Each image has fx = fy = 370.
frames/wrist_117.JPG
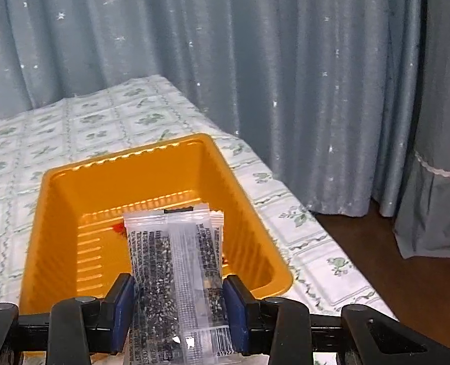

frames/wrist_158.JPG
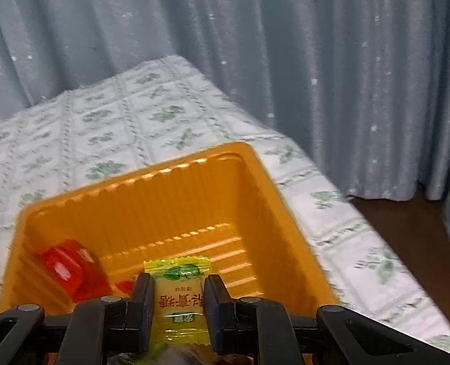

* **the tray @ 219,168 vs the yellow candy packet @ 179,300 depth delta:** 18.7cm.
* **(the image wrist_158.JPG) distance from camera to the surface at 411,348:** 6.9cm.
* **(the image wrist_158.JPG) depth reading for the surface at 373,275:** 26.5cm.
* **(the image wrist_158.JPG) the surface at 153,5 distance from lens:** 69.9cm.
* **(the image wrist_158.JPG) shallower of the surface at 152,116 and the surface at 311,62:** The surface at 152,116.
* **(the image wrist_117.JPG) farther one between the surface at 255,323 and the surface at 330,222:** The surface at 330,222.
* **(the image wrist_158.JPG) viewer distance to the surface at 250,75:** 92.9cm.
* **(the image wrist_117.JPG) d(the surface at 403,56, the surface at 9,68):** 120.0cm.
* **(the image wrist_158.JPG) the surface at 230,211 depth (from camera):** 33.3cm.
